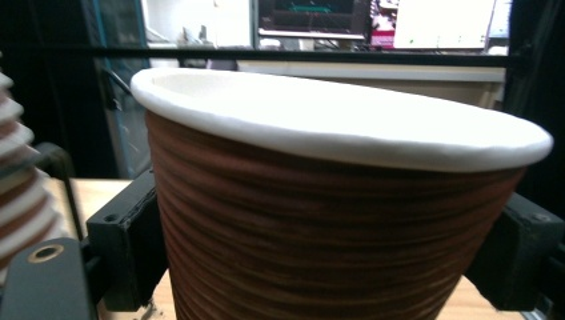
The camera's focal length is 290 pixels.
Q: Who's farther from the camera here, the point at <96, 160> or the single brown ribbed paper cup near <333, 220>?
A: The point at <96, 160>
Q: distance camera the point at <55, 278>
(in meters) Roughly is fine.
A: Approx. 0.05 meters
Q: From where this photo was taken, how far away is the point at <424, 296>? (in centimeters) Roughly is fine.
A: Approx. 6 centimeters
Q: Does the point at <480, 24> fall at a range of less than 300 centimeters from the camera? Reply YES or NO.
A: YES
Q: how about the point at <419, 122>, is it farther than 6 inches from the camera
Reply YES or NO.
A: NO
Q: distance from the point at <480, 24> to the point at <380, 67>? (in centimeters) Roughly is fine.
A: Approx. 76 centimeters
